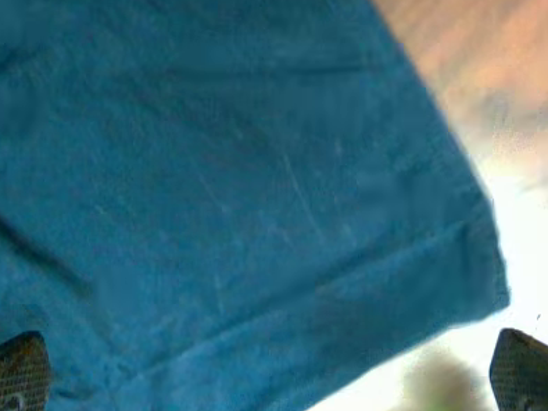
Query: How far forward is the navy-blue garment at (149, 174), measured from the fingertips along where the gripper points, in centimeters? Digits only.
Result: 14.8
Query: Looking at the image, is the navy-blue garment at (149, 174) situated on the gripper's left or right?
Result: left
